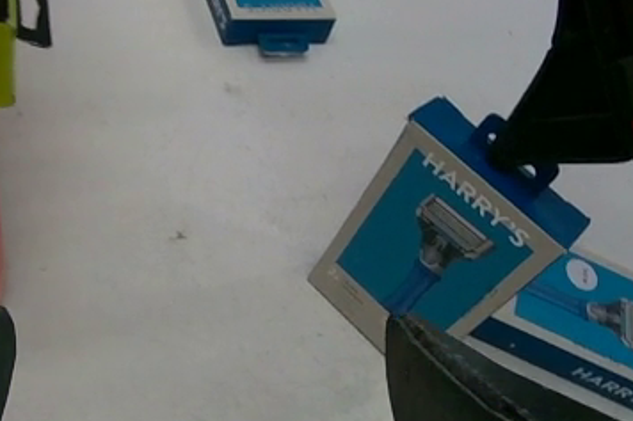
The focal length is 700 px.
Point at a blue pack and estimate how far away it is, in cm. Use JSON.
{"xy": [445, 235], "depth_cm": 43.3}
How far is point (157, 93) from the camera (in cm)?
62.2
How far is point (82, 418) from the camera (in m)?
0.459
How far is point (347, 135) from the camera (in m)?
0.649
